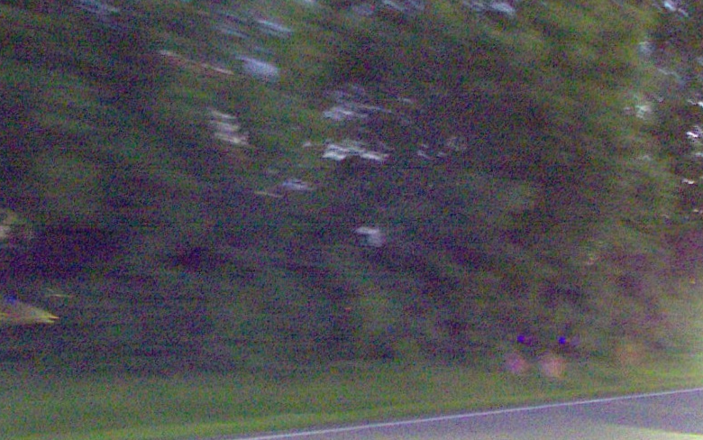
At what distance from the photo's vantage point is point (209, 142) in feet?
50.8

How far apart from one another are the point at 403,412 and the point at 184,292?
4735mm

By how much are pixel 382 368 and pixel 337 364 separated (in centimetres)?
120

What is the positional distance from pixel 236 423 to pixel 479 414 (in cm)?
361

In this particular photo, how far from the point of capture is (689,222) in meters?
32.4

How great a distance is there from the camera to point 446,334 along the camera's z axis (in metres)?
20.6

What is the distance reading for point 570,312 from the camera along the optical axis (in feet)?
82.1

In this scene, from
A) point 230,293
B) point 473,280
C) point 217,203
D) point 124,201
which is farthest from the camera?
point 473,280

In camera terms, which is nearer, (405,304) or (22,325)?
(22,325)

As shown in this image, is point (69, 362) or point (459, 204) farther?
point (459, 204)

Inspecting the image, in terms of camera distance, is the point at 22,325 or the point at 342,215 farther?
the point at 342,215

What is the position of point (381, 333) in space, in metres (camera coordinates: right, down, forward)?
(0.61, 2.23, 18.24)

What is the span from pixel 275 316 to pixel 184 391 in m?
3.91

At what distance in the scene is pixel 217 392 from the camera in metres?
13.8

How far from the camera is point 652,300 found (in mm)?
28660

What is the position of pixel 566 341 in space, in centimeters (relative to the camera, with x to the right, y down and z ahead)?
(556, 307, 2381)

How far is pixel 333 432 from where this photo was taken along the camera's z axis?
35.3 feet

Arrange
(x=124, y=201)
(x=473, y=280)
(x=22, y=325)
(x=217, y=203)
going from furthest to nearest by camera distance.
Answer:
(x=473, y=280) → (x=217, y=203) → (x=124, y=201) → (x=22, y=325)

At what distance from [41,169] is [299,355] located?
6.51m

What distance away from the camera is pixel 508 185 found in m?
21.4

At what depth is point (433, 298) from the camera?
19.8 metres

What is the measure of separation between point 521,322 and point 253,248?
859cm

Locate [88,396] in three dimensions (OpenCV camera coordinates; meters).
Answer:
(-3.58, 2.30, 11.76)
